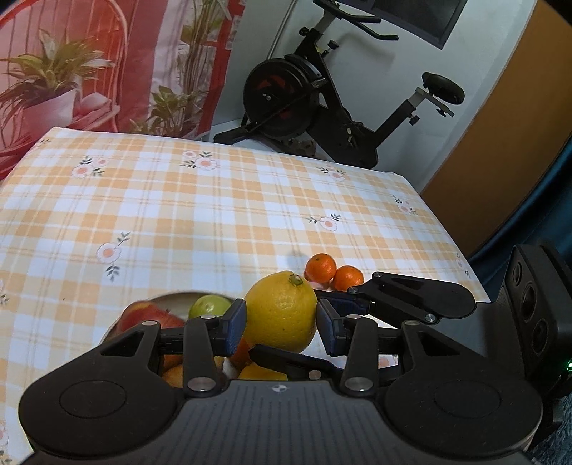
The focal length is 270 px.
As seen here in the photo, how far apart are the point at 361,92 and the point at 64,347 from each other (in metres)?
1.58

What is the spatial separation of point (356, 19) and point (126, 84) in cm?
85.2

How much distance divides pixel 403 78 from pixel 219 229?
4.437 feet

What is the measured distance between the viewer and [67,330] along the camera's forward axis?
0.19 meters

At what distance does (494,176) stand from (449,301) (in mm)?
826

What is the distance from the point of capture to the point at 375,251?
41.7cm

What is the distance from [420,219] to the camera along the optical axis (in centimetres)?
54.6

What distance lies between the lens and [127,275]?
0.26m

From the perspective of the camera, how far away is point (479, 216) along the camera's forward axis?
759 millimetres

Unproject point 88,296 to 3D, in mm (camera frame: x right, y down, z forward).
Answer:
(-201, 57, 224)

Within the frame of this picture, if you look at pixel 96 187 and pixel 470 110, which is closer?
pixel 96 187

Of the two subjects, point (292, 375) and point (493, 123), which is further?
point (493, 123)

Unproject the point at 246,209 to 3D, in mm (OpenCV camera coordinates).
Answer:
(-48, -48, 386)

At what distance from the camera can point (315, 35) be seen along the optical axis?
1.00 metres

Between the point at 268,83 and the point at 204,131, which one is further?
the point at 268,83

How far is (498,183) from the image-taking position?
663mm

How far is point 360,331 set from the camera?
0.303 feet

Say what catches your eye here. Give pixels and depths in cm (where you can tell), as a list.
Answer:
- checked tablecloth [215,215]: 35.8 cm
- large yellow lemon [281,315]: 14.5 cm
- exercise bike [322,93]: 116.8 cm
- apple [143,317]
